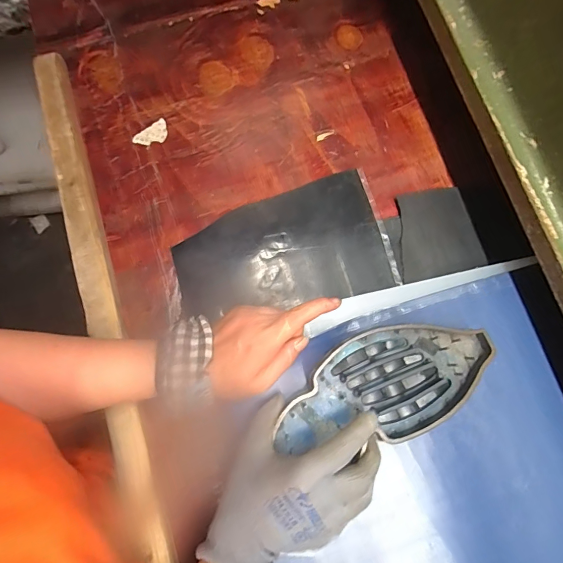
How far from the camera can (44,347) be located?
0.329 m

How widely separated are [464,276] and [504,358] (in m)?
0.092

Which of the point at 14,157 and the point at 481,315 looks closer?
the point at 481,315

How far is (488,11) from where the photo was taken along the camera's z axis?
0.361 m

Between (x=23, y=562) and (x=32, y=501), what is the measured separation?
0.027 m

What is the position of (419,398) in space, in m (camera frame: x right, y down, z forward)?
(0.131, 0.111, 0.365)

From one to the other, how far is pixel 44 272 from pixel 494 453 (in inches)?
58.33

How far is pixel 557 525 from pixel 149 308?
0.448 meters

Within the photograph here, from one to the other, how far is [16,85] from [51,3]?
0.845 metres

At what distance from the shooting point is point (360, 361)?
37.2cm

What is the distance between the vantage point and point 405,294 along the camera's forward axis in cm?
40.3

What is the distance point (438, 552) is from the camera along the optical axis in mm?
342

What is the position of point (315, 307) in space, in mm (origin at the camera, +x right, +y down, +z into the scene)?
(29, 23, 333)

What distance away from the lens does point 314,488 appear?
0.286 meters

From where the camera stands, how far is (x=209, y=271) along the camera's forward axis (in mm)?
429

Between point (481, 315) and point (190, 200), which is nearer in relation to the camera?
point (481, 315)

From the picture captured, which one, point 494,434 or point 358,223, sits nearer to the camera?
point 494,434

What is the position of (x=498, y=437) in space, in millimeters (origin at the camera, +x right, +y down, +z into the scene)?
(209, 151, 372)

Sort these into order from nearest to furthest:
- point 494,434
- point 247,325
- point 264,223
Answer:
point 247,325, point 494,434, point 264,223

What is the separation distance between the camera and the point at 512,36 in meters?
0.341

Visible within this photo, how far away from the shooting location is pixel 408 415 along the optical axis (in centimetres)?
36.2

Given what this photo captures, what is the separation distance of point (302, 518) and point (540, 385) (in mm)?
275

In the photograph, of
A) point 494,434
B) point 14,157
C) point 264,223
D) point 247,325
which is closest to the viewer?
point 247,325
